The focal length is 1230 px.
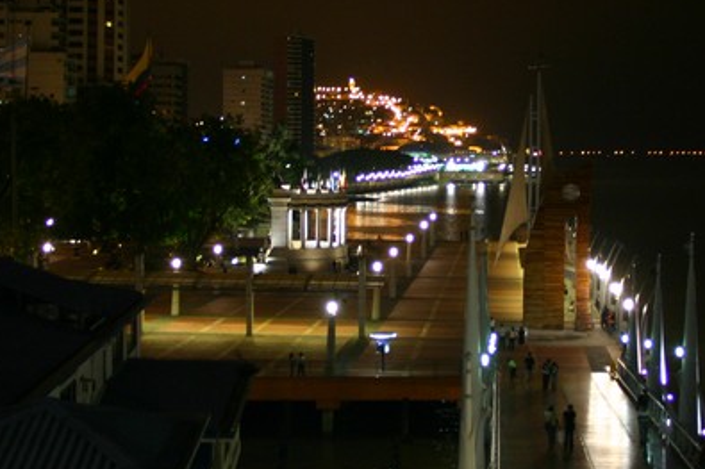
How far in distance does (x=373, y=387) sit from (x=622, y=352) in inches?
406

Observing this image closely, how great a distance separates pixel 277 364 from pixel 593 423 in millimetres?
10896

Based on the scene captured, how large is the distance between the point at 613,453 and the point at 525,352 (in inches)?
430

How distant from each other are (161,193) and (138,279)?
7908 mm

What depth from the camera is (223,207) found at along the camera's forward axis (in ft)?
210

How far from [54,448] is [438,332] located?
3020 centimetres

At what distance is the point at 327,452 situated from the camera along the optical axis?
36.6 m

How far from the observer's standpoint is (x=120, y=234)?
59.4m

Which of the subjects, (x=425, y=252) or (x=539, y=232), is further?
(x=425, y=252)

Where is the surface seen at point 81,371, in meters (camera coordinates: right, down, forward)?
(-5.26, 2.66, 24.14)

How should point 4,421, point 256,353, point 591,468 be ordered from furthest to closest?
point 256,353
point 591,468
point 4,421

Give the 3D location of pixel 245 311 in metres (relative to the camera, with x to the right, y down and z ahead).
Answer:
(-4.22, 3.02, 48.90)

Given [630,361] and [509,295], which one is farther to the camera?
[509,295]

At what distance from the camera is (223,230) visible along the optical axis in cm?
7244

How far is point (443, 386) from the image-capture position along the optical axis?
36.3m

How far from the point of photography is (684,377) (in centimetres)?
3304

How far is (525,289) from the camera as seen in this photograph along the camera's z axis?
151 feet

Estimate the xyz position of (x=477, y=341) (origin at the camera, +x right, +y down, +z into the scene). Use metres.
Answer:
(1.83, 1.56, 18.16)

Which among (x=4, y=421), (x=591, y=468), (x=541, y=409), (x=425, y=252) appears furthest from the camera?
(x=425, y=252)

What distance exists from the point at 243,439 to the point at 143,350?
457 centimetres

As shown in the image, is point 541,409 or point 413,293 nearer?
point 541,409

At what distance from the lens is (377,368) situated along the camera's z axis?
3840 cm

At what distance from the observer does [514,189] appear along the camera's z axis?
2663 inches
